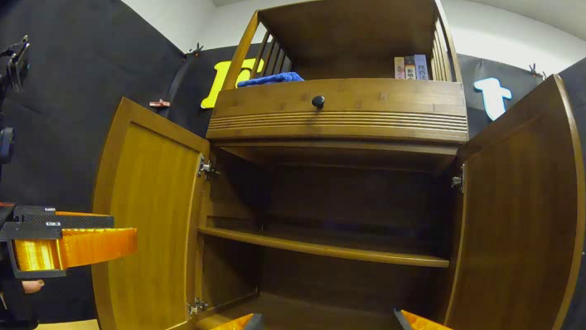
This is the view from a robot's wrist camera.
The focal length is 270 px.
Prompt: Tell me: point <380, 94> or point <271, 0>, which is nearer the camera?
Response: point <380, 94>

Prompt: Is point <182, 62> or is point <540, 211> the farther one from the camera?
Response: point <182, 62>

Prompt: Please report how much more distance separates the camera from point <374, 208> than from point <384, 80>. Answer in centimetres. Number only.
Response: 28

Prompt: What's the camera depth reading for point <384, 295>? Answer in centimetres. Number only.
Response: 69

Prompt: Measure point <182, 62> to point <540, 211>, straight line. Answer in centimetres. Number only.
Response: 162

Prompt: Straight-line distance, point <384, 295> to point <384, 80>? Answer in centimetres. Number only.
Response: 69

